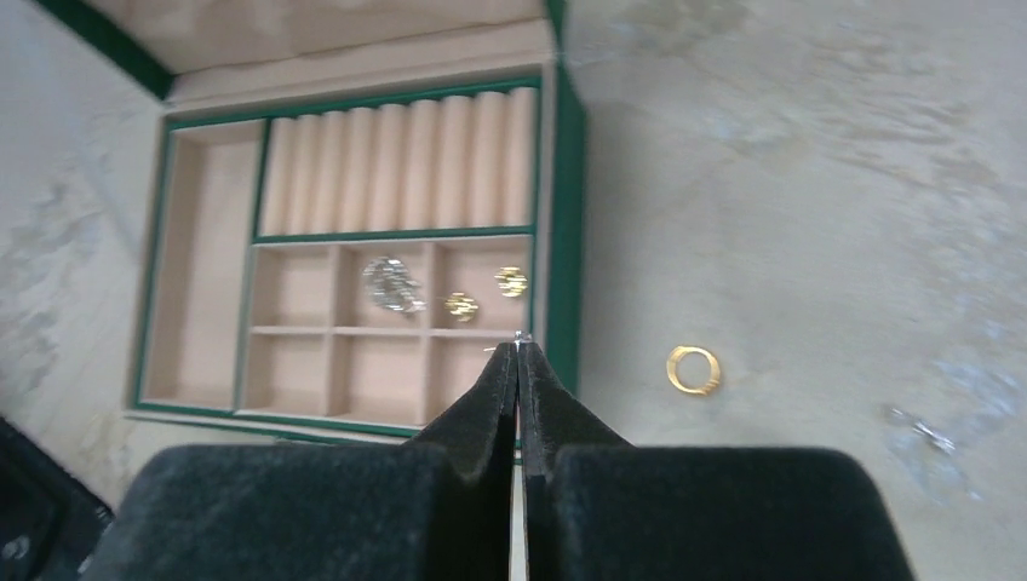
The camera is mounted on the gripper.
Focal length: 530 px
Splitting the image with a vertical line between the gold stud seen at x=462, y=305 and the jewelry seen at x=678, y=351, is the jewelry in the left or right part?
Right.
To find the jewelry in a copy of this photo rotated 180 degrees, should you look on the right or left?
Left.
